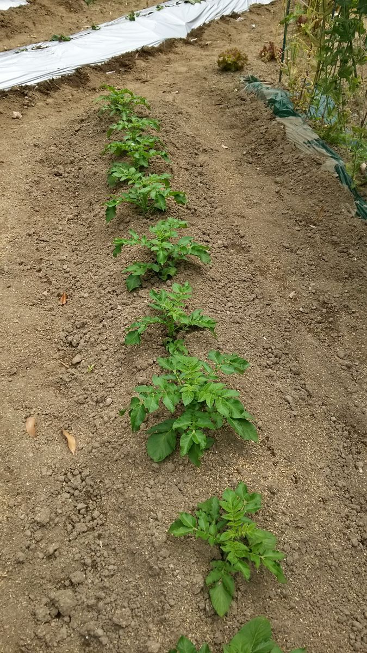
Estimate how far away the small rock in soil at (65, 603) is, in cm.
172.7
